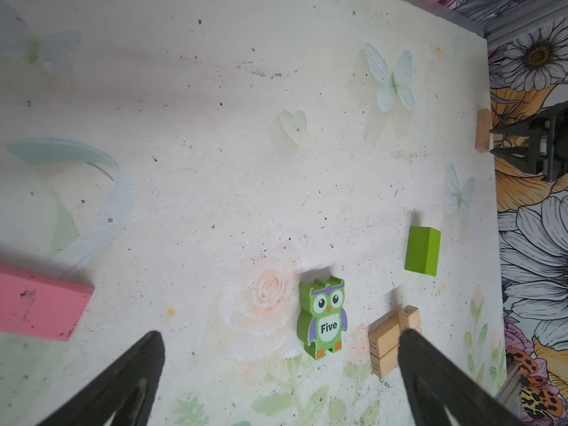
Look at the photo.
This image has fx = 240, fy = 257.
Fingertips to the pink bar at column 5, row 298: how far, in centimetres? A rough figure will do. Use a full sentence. The Euclidean distance from the gripper fingertips to the pink bar at column 5, row 298 is 16 cm.
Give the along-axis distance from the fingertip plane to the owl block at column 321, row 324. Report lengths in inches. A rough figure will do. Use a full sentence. Depth-wise, along the approach, the owl block at column 321, row 324 lies in front of the fingers by 4 in.
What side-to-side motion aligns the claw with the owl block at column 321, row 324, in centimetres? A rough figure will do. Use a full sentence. With respect to the gripper tips, the lateral displacement of the owl block at column 321, row 324 is 4 cm to the right.
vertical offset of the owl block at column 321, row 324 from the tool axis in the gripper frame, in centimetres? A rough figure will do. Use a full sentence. The up/down offset of the owl block at column 321, row 324 from the tool axis, in the gripper frame, is 12 cm down.
